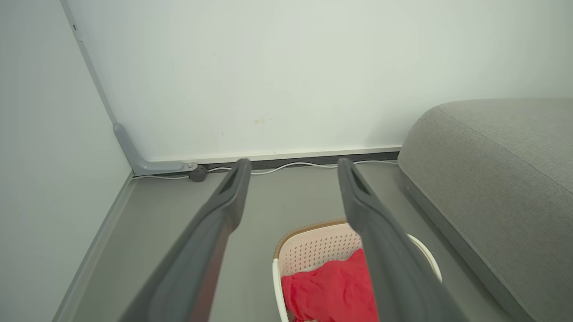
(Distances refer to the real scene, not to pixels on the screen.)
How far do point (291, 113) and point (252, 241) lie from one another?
364 millimetres

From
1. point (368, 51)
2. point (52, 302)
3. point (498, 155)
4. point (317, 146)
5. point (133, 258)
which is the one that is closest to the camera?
point (52, 302)

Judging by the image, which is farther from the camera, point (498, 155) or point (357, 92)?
point (357, 92)

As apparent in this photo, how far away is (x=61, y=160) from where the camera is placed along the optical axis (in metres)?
0.379

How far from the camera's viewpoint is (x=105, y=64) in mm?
479

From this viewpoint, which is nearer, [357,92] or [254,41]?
[254,41]

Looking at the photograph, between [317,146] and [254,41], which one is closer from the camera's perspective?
[254,41]

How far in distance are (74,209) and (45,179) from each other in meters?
0.085

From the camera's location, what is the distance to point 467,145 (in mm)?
441

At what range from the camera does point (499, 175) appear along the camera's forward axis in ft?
1.245

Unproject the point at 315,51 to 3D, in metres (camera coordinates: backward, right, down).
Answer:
(-0.547, 0.075, -0.259)

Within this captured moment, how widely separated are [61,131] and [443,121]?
0.788 metres

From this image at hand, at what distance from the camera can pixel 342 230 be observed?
43.9cm

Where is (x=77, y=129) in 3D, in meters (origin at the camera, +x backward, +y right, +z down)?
(-0.422, -0.415, -0.050)

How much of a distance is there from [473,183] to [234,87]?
1.884 feet

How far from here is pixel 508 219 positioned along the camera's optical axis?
0.361 m

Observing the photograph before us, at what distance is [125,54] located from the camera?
47.6 cm

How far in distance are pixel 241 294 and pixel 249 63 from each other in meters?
0.519

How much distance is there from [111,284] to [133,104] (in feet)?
1.346

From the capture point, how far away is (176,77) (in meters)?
0.527

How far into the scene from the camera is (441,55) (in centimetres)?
60.4

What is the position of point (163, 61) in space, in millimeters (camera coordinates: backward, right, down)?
(-502, -283, -216)

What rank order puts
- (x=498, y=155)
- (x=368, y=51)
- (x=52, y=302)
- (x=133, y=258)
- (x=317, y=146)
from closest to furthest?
(x=52, y=302) → (x=498, y=155) → (x=133, y=258) → (x=368, y=51) → (x=317, y=146)
